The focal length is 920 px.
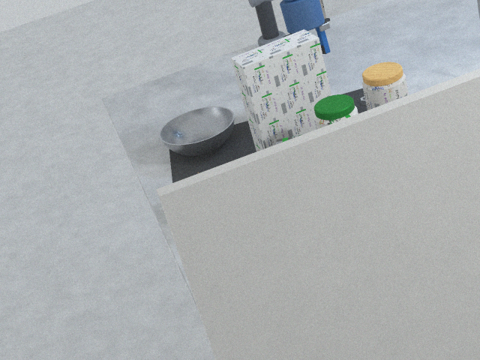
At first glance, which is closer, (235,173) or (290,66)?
(235,173)

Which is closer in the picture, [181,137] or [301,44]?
[301,44]

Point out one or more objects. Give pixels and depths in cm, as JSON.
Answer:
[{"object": "box", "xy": [282, 87], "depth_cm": 166.8}]

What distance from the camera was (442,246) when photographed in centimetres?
123.2

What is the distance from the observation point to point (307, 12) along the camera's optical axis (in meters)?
1.796

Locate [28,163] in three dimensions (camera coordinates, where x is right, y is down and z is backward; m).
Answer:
(-0.944, -0.075, -4.093)

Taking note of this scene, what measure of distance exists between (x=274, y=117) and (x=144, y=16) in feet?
12.998

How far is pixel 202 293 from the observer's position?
1.153 m

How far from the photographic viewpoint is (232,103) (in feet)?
6.639

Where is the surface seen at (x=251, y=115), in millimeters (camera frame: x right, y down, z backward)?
(22, -120, -1698)

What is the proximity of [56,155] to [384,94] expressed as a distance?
8.663 ft

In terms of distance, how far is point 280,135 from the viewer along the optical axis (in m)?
1.706

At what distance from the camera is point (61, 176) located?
153.07 inches

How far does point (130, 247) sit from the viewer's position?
324.8 cm

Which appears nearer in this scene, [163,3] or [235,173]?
[235,173]

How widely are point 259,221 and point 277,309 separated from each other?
5.36 inches

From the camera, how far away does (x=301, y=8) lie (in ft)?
5.880

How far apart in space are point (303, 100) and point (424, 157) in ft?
1.824
